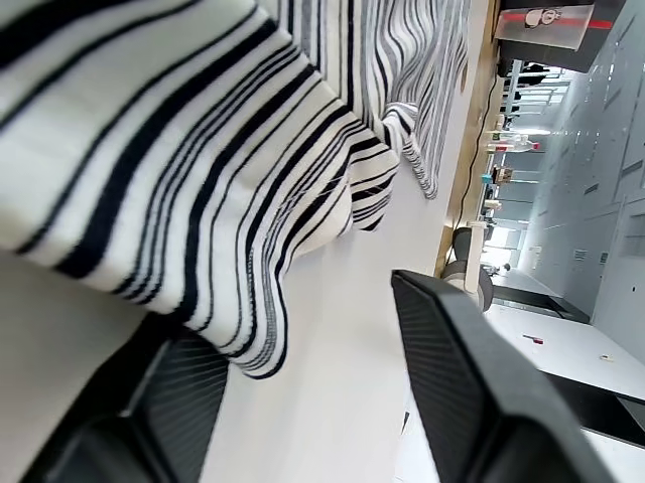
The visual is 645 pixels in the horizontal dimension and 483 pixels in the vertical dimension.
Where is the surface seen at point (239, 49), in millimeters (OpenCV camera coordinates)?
(-18, -46, 66)

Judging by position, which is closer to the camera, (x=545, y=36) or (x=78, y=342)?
(x=78, y=342)

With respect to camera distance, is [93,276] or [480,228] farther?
[480,228]

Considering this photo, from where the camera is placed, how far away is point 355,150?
114mm

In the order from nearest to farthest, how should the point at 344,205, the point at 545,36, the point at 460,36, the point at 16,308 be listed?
1. the point at 16,308
2. the point at 344,205
3. the point at 460,36
4. the point at 545,36

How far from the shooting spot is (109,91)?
0.055 m

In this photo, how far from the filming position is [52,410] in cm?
6.1

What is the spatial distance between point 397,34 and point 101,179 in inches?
6.39

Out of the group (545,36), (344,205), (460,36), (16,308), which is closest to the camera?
(16,308)

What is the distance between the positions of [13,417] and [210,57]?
0.261 ft

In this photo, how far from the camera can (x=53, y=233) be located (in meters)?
0.049

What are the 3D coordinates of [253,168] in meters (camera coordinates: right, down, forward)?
(-0.016, -0.022, 0.075)

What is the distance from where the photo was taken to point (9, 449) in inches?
2.18

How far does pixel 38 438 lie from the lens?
60mm

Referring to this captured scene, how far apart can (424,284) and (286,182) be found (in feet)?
0.153

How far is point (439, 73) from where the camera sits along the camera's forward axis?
256mm

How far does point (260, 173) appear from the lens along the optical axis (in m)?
0.077

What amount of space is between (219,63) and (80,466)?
78 millimetres

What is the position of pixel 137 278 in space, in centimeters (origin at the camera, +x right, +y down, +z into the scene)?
(-3.4, 0.3, 5.8)

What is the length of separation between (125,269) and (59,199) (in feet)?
0.048

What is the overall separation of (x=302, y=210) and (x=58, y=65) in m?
0.063

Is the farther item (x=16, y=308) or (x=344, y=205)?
(x=344, y=205)

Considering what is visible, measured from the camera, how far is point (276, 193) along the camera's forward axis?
8.4 centimetres
